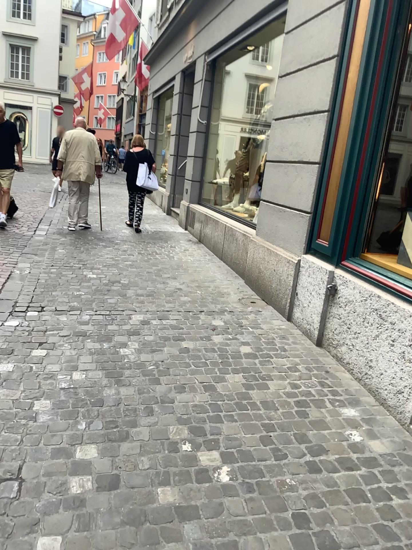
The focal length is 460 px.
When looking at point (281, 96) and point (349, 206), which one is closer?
point (349, 206)

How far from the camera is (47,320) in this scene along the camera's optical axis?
3488 millimetres

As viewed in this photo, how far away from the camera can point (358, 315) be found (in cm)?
303

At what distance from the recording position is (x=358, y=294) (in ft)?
10.0

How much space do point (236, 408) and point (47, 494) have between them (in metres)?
1.09

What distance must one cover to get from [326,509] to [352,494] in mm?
168

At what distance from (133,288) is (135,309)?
0.60 metres

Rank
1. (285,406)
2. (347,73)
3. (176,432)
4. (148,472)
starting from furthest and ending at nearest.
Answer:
(347,73) > (285,406) > (176,432) > (148,472)

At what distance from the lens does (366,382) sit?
287cm

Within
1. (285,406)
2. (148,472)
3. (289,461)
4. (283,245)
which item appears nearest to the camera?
(148,472)

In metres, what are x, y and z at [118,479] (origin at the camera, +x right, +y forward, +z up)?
(-0.36, 1.90, -0.88)

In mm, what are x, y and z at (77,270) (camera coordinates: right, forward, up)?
(-1358, 4844, -19)

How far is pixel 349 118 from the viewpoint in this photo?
11.0ft

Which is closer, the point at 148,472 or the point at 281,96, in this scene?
the point at 148,472

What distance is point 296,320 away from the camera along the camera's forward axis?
3.88 meters

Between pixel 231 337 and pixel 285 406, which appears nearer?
pixel 285 406

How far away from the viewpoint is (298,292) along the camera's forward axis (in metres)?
3.90

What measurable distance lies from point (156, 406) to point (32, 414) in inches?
24.9

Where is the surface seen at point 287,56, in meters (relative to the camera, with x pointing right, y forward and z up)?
(0.79, 4.37, 2.04)

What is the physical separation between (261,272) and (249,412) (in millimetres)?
2349

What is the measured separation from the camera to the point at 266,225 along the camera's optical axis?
185 inches

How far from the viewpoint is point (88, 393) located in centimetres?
254

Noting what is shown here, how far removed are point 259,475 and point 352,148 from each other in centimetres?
238
